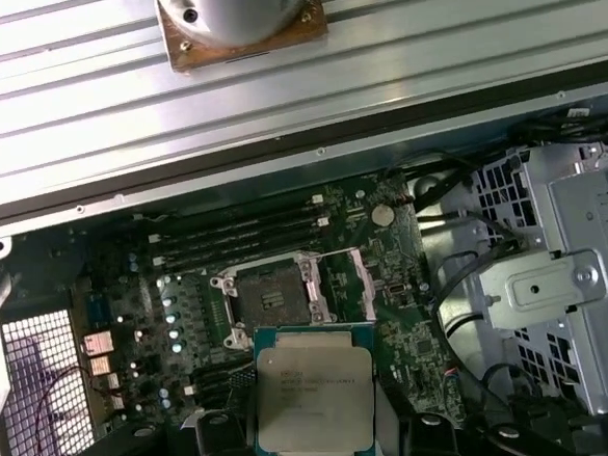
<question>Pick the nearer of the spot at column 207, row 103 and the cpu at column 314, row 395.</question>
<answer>The cpu at column 314, row 395</answer>
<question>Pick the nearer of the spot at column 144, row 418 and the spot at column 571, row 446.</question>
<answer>The spot at column 571, row 446</answer>
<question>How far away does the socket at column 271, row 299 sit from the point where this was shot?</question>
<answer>Approximately 14.5in</answer>
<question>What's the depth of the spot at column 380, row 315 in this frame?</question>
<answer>Approximately 14.7in</answer>
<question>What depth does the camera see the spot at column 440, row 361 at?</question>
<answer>Approximately 14.6in</answer>
